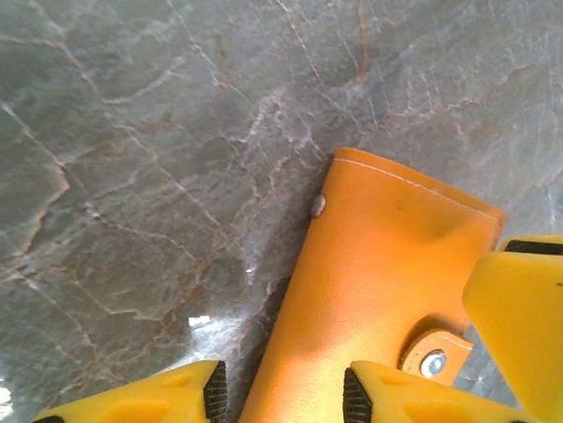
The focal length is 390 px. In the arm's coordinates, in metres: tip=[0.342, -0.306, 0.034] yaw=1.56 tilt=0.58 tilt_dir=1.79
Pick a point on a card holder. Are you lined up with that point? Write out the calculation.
Card holder: pixel (363, 312)
Where the gripper would land: (247, 338)
Error right in the picture ≈ 0.028 m
Error up in the picture ≈ 0.008 m
Picture right, in the arm's axes = (cos(yaw), sin(yaw)) = (cos(1.56), sin(1.56)) = (0.011, 1.000)
Picture up, in the arm's axes = (-sin(yaw), cos(yaw)) = (-1.000, 0.011)
Move = error right × picture right + error up × picture up = 0.028 × (0.011, 1.000) + 0.008 × (-1.000, 0.011) = (-0.008, 0.028) m
New position = tip + move = (0.342, -0.306) + (-0.008, 0.028) = (0.334, -0.278) m
Distance to move = √((-0.008)² + 0.028²) = 0.029 m
Lined up (within 0.02 m)? 0.029 ≥ 0.02, so no
